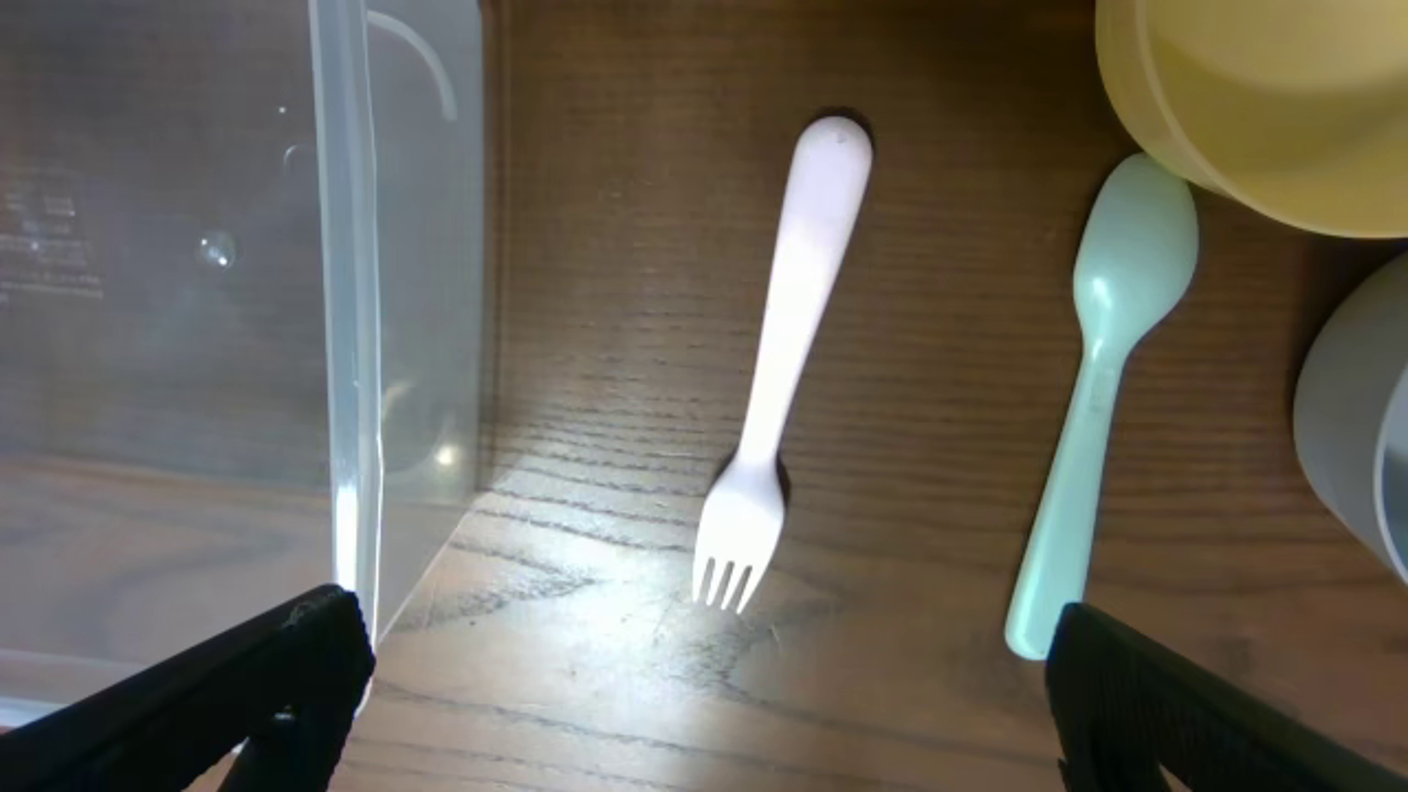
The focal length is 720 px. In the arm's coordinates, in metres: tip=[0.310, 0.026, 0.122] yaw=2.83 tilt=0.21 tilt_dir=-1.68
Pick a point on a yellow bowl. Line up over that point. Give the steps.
Yellow bowl: pixel (1255, 84)
Where the gripper would land: (718, 412)
Offset right in the image ≈ 0.145 m
Offset up in the image ≈ 0.095 m
Image right, in the arm's axes = (cos(yaw), sin(yaw)) = (cos(2.83), sin(2.83)) = (-0.952, 0.307)
Image up, in the arm's axes = (-sin(yaw), cos(yaw)) = (-0.307, -0.952)
Move = offset right * image right + offset up * image up = 0.145 * (-0.952, 0.307) + 0.095 * (-0.307, -0.952) = (-0.167, -0.046) m
Goal = tip + move = (0.310, 0.026) + (-0.167, -0.046) = (0.143, -0.020) m
Length of the move = sqrt((-0.167)^2 + (-0.046)^2) = 0.173 m
Lined up before the move (within 0.02 m)? 0.173 >= 0.02, so no
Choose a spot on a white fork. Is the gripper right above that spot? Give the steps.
White fork: pixel (740, 520)
Where the gripper would land: (718, 412)
Offset right in the image ≈ 0.006 m
Offset up in the image ≈ -0.033 m
Image right, in the arm's axes = (cos(yaw), sin(yaw)) = (cos(2.83), sin(2.83)) = (-0.952, 0.307)
Image up, in the arm's axes = (-sin(yaw), cos(yaw)) = (-0.307, -0.952)
Move = offset right * image right + offset up * image up = 0.006 * (-0.952, 0.307) + (-0.033) * (-0.307, -0.952) = (0.004, 0.033) m
Goal = tip + move = (0.310, 0.026) + (0.004, 0.033) = (0.314, 0.059) m
Length of the move = sqrt(0.004^2 + 0.033^2) = 0.033 m
Lined up (within 0.02 m)? 0.033 >= 0.02, so no
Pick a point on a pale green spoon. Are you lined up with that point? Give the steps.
Pale green spoon: pixel (1136, 256)
Where the gripper would land: (718, 412)
Offset right in the image ≈ 0.117 m
Offset up in the image ≈ 0.049 m
Image right, in the arm's axes = (cos(yaw), sin(yaw)) = (cos(2.83), sin(2.83)) = (-0.952, 0.307)
Image up, in the arm's axes = (-sin(yaw), cos(yaw)) = (-0.307, -0.952)
Move = offset right * image right + offset up * image up = 0.117 * (-0.952, 0.307) + 0.049 * (-0.307, -0.952) = (-0.126, -0.011) m
Goal = tip + move = (0.310, 0.026) + (-0.126, -0.011) = (0.184, 0.015) m
Length of the move = sqrt((-0.126)^2 + (-0.011)^2) = 0.126 m
Lined up (within 0.02 m)? 0.126 >= 0.02, so no
